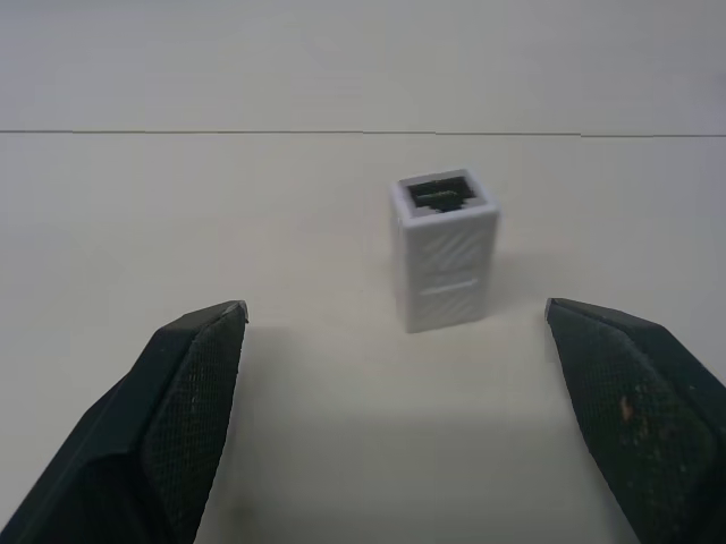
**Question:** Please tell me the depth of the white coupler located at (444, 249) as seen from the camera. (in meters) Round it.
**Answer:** 0.10 m

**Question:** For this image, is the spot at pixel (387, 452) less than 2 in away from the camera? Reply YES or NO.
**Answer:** NO

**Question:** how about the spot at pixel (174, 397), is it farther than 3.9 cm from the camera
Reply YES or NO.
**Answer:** YES

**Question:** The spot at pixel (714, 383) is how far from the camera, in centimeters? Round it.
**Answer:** 6 cm

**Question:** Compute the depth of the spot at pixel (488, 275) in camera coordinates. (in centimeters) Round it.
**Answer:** 10 cm

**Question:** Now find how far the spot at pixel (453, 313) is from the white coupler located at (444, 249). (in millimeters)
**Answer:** 22 mm

